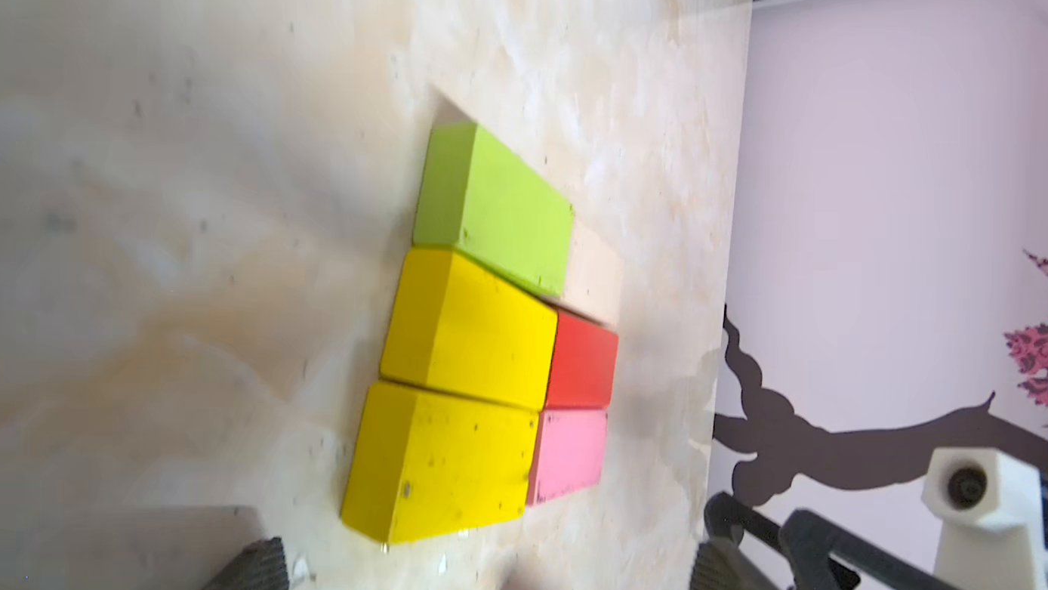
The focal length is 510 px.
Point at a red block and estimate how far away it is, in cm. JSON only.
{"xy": [583, 359], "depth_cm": 18.0}
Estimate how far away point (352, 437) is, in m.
0.111
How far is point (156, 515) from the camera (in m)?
0.079
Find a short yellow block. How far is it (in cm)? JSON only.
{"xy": [442, 450], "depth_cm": 11.4}
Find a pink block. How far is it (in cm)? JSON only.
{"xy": [573, 431], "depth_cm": 17.8}
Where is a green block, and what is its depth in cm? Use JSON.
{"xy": [492, 211], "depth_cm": 12.5}
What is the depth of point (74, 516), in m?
0.070
